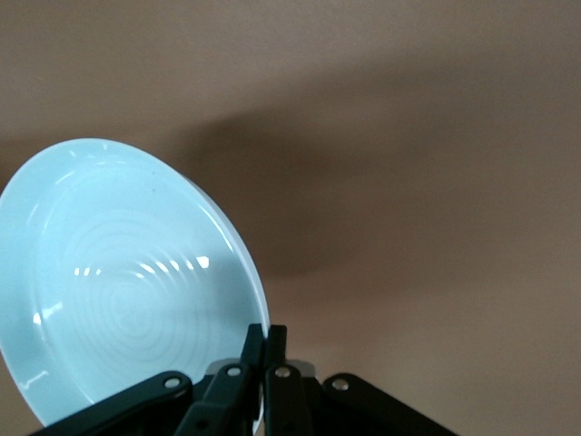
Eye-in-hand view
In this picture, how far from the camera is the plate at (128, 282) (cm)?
About 18.9 cm.
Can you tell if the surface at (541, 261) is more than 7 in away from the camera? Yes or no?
Yes.
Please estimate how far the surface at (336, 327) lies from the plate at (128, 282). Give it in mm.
About 335 mm.
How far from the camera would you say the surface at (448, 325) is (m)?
About 0.459 m.
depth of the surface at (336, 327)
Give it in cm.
About 46.9 cm.
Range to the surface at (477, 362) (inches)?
About 19.1 in.
